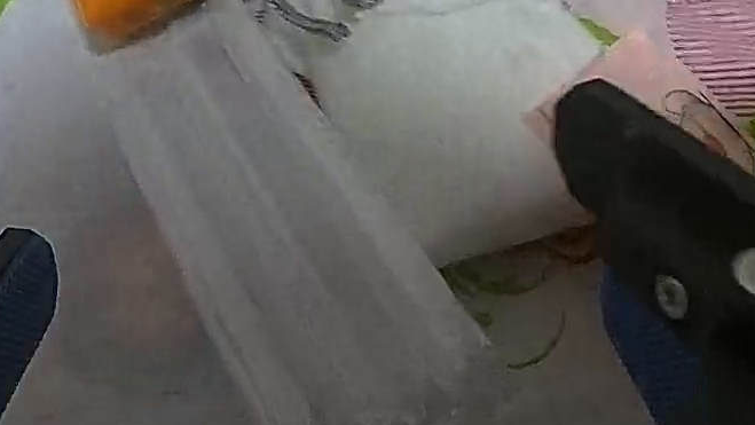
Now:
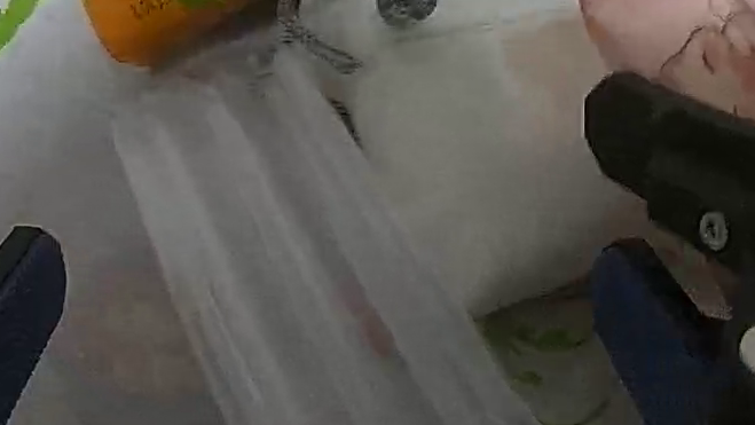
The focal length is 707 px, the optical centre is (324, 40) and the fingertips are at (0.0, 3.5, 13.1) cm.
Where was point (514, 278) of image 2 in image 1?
[470, 234]
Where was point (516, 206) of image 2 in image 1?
[472, 171]
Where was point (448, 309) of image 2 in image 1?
[404, 252]
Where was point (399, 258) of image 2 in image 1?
[362, 214]
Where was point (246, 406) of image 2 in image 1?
[224, 340]
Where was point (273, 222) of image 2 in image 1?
[246, 180]
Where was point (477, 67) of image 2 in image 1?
[435, 45]
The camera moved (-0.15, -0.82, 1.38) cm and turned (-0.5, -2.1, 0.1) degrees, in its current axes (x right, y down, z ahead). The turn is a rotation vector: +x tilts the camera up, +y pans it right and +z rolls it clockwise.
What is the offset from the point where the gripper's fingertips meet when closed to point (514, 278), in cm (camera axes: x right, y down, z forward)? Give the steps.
In image 1: (470, 234)
Lens distortion: too large to triangulate
Depth by eye: about 11.8 cm
Right of the camera: about 3.4 cm
Down from the camera: about 4.3 cm
Offset = (right, down, depth) - fingertips = (3.4, 4.3, 11.8) - (0.0, 3.5, 13.1) = (3.4, 0.8, -1.3) cm
Would closing now pinch that exact spot? maybe
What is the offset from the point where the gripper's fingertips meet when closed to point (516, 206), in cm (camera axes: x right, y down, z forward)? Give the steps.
In image 1: (472, 171)
Lens distortion: too large to triangulate
Depth by eye: about 12.1 cm
Right of the camera: about 3.4 cm
Down from the camera: about 3.0 cm
Offset = (right, down, depth) - fingertips = (3.4, 3.0, 12.1) - (0.0, 3.5, 13.1) = (3.4, -0.5, -1.0) cm
Would closing now pinch that exact spot? maybe
